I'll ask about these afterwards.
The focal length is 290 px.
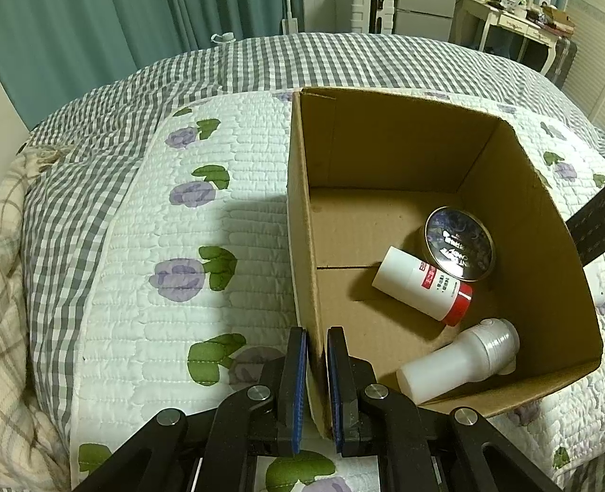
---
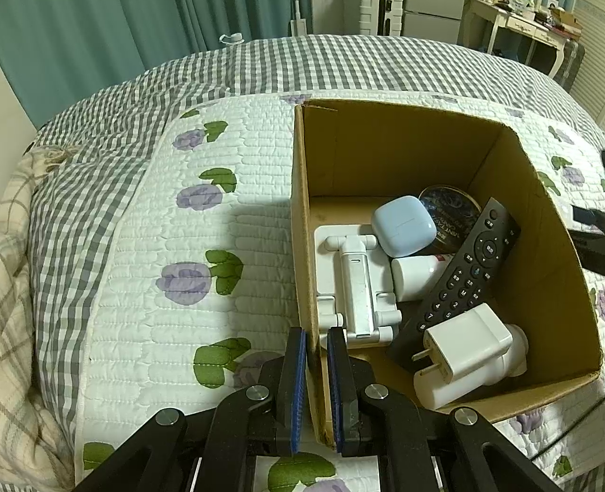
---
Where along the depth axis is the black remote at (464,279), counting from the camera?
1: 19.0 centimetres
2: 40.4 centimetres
1
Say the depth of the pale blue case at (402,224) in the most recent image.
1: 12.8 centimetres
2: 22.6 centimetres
2
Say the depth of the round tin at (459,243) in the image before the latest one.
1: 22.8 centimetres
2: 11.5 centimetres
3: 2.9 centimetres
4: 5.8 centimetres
1
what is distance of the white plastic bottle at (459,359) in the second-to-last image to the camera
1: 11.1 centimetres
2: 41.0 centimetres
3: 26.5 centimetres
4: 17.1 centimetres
4
